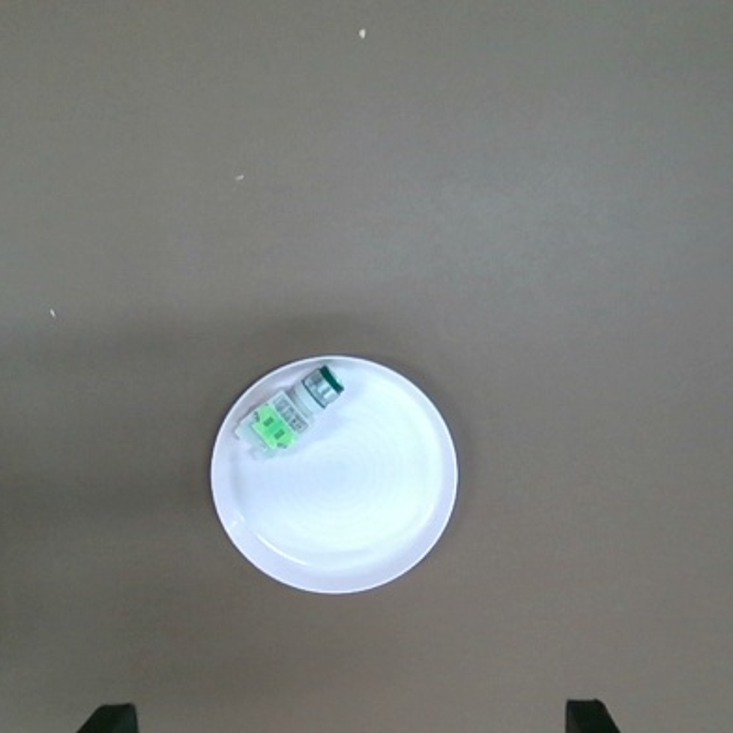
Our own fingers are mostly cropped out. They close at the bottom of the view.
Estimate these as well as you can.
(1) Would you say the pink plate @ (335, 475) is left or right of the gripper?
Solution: left
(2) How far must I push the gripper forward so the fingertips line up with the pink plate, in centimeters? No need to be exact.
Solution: 40
